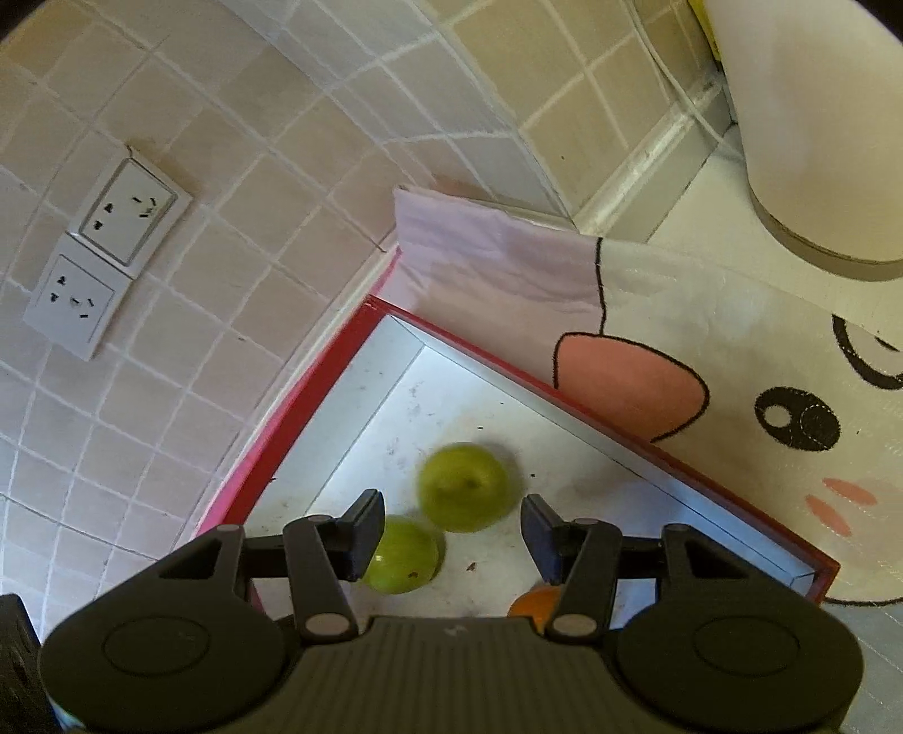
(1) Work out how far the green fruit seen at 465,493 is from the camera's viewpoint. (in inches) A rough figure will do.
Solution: 8
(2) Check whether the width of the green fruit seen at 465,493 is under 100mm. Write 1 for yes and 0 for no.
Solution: 1
